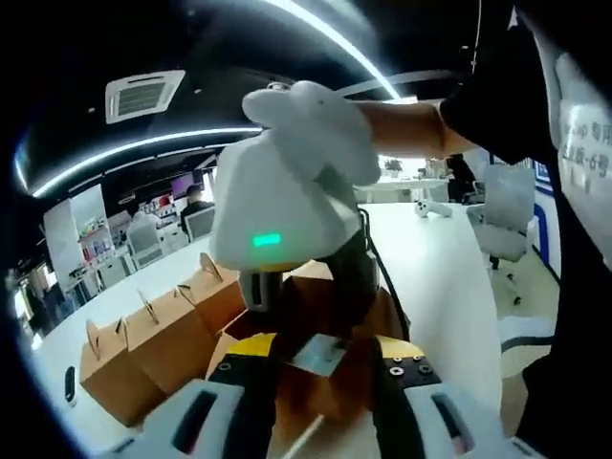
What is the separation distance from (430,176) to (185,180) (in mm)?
3485

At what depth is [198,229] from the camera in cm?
200.2

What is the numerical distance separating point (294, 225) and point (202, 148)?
5470mm

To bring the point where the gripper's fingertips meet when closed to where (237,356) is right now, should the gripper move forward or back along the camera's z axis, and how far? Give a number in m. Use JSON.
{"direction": "back", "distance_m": 0.043}

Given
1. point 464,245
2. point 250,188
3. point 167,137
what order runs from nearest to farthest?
point 250,188
point 464,245
point 167,137

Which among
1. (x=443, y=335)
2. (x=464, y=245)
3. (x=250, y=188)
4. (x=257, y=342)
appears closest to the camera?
(x=250, y=188)

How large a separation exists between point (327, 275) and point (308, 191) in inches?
5.42

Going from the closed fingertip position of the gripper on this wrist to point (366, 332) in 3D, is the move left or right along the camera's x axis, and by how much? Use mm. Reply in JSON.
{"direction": "right", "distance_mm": 34}

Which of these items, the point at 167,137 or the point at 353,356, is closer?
the point at 353,356

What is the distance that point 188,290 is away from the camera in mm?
205

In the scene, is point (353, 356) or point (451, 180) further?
point (451, 180)

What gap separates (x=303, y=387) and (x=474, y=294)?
268 mm

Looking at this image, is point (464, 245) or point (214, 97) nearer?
point (464, 245)

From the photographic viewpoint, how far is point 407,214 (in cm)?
68.0

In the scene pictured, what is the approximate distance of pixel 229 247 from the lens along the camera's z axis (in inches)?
2.88

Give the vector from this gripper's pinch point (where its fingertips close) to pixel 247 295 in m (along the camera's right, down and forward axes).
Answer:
(-0.056, -0.011, 0.025)

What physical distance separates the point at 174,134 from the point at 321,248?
4.229 meters

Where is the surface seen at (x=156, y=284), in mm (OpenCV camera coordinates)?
(-520, 121, 468)

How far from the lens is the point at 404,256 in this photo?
383mm

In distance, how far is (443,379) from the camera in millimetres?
132

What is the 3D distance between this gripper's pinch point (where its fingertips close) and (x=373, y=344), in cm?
3.9

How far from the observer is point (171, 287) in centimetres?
43.3

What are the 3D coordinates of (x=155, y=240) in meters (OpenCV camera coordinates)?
(-2.095, -0.071, 1.904)

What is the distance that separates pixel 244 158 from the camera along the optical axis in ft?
0.229

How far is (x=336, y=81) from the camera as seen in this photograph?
2641 millimetres

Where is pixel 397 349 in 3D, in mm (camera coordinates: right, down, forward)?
(40, 55, 92)

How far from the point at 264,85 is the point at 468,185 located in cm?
337.4
